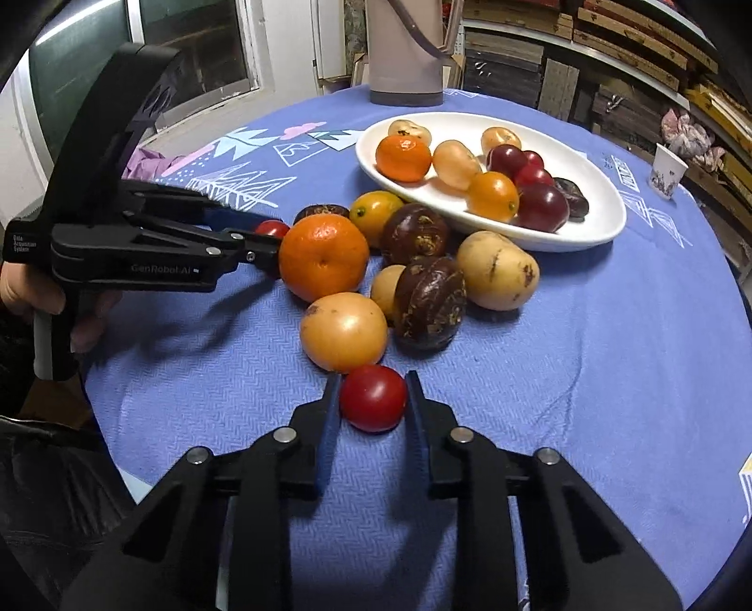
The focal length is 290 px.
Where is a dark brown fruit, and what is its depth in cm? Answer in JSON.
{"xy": [429, 295], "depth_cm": 11.6}
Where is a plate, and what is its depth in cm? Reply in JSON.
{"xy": [604, 223], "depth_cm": 17.2}
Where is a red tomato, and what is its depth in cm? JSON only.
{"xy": [374, 393], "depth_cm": 10.5}
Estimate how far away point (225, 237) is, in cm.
12.6
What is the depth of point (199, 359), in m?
0.139
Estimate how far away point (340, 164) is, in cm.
27.8
